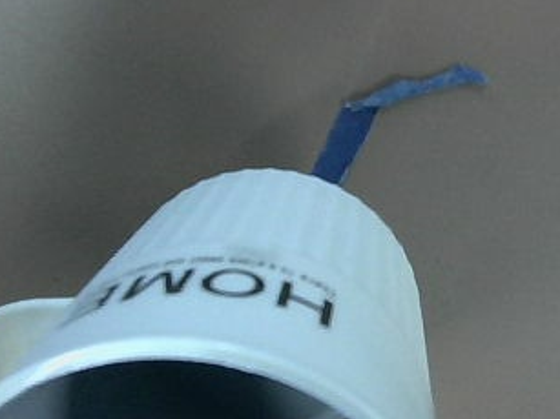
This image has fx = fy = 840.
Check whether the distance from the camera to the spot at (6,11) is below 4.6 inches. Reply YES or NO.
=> NO
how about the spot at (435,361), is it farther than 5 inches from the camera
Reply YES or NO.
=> YES
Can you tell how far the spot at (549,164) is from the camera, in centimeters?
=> 23.0 centimeters
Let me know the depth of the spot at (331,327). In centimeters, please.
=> 14.5 centimeters
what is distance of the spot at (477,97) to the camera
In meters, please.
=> 0.225 meters
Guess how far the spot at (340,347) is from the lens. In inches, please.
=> 5.5 inches
